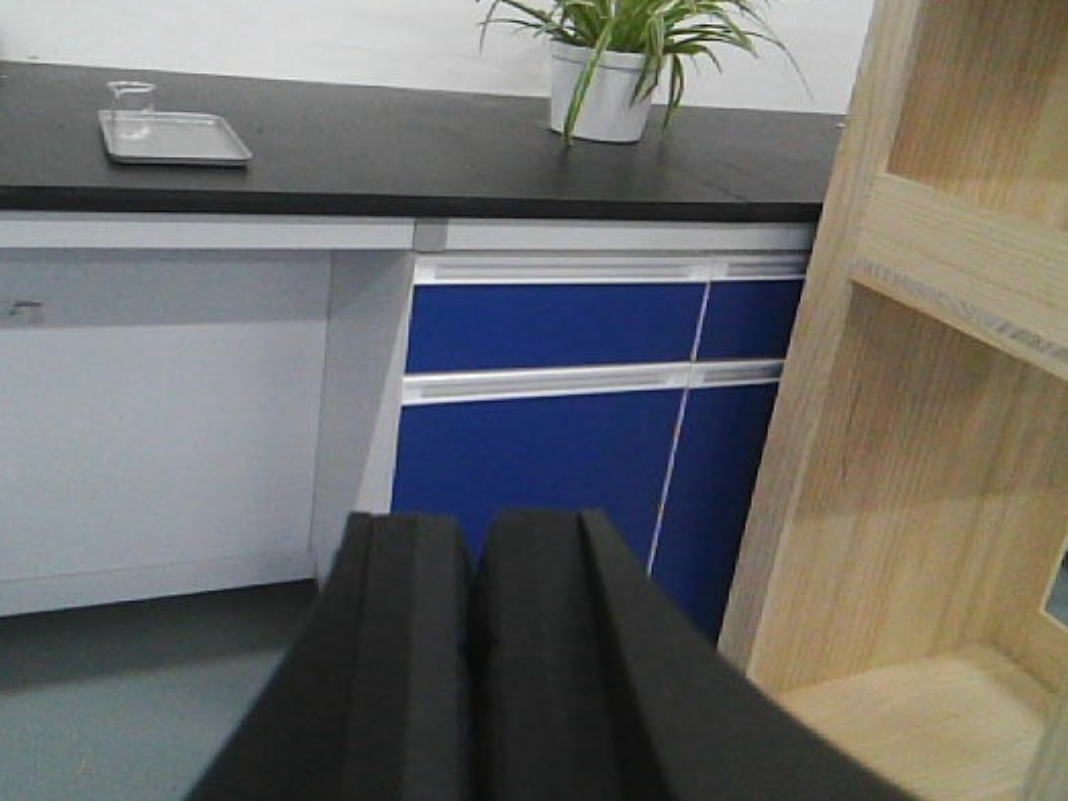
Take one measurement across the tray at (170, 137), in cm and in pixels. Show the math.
Physical span: about 15.1 cm
Opposite edges: (102, 135), (238, 140)
Span in pixels = sqrt((238 - 102)^2 + (140 - 135)^2) = 136 px
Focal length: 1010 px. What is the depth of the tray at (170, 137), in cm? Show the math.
Distance from the camera = focal length * physical span / span in pixels = 1010 * 15.1 / 136 = 112.1 cm
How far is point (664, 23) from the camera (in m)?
1.42
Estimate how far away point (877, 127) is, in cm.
114.2
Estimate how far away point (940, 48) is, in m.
1.12
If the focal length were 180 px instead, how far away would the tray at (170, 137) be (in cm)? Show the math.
Distance from the camera = focal length * physical span / span in pixels = 180 * 15.1 / 136 = 20.0 cm
